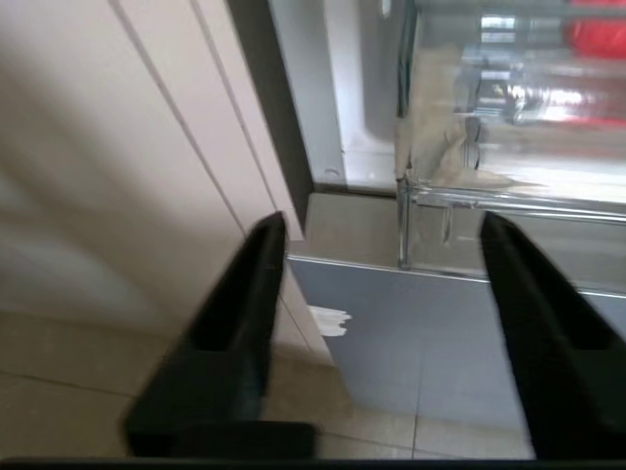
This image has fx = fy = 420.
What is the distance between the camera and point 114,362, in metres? 1.097 metres
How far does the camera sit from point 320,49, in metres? 0.229 metres
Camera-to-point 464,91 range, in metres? 0.270 metres
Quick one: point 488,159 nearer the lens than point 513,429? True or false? true
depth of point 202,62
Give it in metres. 0.278 metres
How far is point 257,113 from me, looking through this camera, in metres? 0.313 metres
